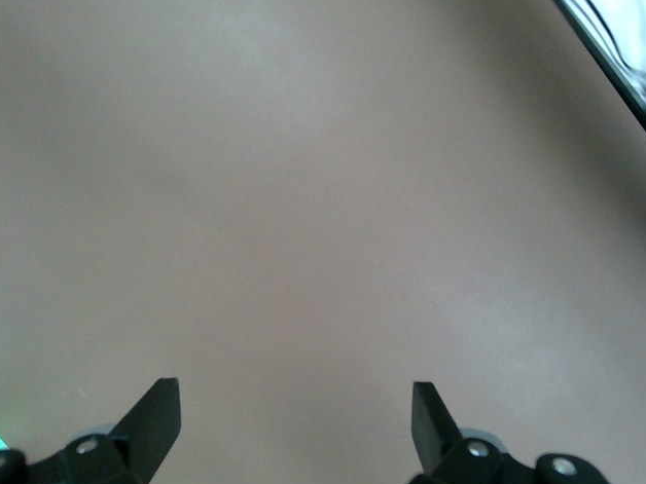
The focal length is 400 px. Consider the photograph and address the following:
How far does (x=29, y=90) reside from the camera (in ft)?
1.63

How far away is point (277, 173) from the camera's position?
0.51 meters

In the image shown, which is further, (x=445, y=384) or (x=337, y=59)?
(x=445, y=384)

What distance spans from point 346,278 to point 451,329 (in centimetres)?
15.7

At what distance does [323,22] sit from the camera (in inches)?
19.52

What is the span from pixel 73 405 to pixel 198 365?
0.582ft

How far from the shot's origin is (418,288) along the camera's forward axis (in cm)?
52.5

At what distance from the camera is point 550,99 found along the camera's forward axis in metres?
0.51

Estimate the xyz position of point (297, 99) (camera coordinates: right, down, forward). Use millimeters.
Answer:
(-32, -181, 503)

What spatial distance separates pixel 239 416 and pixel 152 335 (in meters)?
0.16

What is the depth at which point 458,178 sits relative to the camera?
0.51 meters

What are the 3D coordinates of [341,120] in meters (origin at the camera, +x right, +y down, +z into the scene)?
(0.023, -0.154, 0.506)

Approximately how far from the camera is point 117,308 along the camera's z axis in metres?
0.52

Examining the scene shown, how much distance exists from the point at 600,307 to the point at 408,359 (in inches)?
10.58

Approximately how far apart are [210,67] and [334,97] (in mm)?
160

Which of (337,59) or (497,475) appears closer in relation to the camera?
(497,475)

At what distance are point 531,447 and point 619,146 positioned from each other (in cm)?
42.4

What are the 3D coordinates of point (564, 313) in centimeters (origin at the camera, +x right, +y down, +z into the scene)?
(32.6, 9.7, 53.0)

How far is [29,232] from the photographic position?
0.51 metres

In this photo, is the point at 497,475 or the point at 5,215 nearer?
the point at 497,475

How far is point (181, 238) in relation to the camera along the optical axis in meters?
0.52
